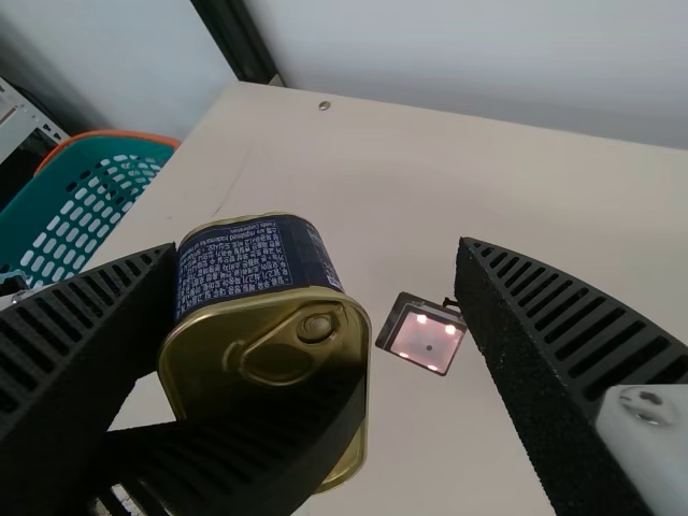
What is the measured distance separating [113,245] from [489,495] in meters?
0.464

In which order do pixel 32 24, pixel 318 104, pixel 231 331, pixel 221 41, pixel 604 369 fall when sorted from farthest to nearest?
pixel 32 24, pixel 221 41, pixel 318 104, pixel 231 331, pixel 604 369

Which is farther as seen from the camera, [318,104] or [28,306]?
[318,104]

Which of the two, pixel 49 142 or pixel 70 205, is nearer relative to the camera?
pixel 70 205

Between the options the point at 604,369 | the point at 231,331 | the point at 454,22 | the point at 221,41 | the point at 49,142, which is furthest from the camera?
the point at 49,142

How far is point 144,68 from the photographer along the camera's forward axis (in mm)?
808

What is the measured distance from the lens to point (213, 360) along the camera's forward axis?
10.7cm

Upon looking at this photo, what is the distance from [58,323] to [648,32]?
43.2 cm

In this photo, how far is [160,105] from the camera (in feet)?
3.024

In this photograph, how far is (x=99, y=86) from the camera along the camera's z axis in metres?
1.012

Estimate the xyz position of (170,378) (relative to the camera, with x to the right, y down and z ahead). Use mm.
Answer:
(-43, 30, 105)

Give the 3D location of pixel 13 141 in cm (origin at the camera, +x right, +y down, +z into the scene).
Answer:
(-81.7, -28.6, 102.9)

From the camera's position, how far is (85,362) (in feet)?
0.257

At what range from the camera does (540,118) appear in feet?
1.454

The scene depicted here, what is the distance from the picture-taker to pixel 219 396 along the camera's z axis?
4.40 inches

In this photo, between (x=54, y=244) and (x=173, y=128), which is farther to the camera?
(x=173, y=128)

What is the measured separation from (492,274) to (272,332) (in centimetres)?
5.6

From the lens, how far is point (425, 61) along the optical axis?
0.462m

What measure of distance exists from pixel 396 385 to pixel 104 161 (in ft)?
2.345

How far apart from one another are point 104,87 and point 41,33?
0.150 meters

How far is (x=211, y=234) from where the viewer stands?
129mm

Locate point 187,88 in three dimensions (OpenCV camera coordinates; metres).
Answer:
(-0.295, -0.317, 0.787)
